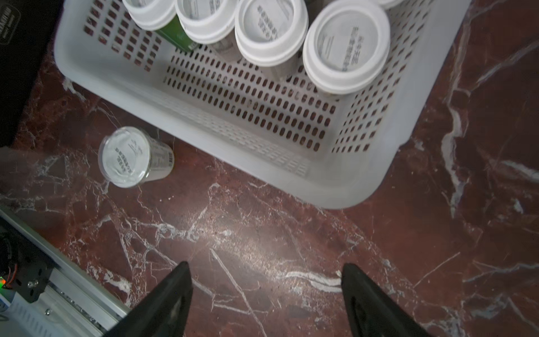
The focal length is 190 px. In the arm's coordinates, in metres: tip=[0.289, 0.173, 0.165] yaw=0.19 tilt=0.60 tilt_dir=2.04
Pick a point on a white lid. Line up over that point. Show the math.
White lid: pixel (272, 24)
Where the gripper would land: (287, 221)
Offset right in the image ≈ -0.009 m
Offset up in the image ≈ 0.188 m
Image right, in the arm's axes = (cos(yaw), sin(yaw)) = (cos(0.19), sin(0.19)) = (0.982, 0.189)
Image up, in the arm's axes = (-sin(yaw), cos(yaw)) = (-0.189, 0.982)
Move = offset right × image right + offset up × image up = -0.009 × (0.982, 0.189) + 0.188 × (-0.189, 0.982) = (-0.044, 0.183) m
Target = tip + move = (0.289, 0.173) + (-0.044, 0.183) = (0.245, 0.356) m
Length of the move = √((-0.044)² + 0.183²) = 0.188 m
Lined up before the move (within 0.02 m)? 0.188 ≥ 0.02, so no
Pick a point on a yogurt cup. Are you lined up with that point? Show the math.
Yogurt cup: pixel (135, 158)
Where the gripper would land: (287, 221)
Offset right in the image ≈ -0.185 m
Offset up in the image ≈ 0.072 m
Image right, in the arm's axes = (cos(yaw), sin(yaw)) = (cos(0.19), sin(0.19)) = (0.982, 0.189)
Image up, in the arm's axes = (-sin(yaw), cos(yaw)) = (-0.189, 0.982)
Move = offset right × image right + offset up × image up = -0.185 × (0.982, 0.189) + 0.072 × (-0.189, 0.982) = (-0.195, 0.036) m
Target = tip + move = (0.289, 0.173) + (-0.195, 0.036) = (0.094, 0.209) m
Length of the move = √((-0.195)² + 0.036²) = 0.198 m
Lined up (within 0.02 m)? 0.198 ≥ 0.02, so no
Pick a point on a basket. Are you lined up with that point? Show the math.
Basket: pixel (319, 146)
Where the gripper would land: (287, 221)
Offset right in the image ≈ 0.040 m
Offset up in the image ≈ 0.089 m
Image right, in the arm's axes = (cos(yaw), sin(yaw)) = (cos(0.19), sin(0.19)) = (0.982, 0.189)
Image up, in the arm's axes = (-sin(yaw), cos(yaw)) = (-0.189, 0.982)
Move = offset right × image right + offset up × image up = 0.040 × (0.982, 0.189) + 0.089 × (-0.189, 0.982) = (0.022, 0.095) m
Target = tip + move = (0.289, 0.173) + (0.022, 0.095) = (0.311, 0.268) m
Length of the move = √(0.022² + 0.095²) = 0.098 m
Lined up (within 0.02 m)? 0.098 ≥ 0.02, so no
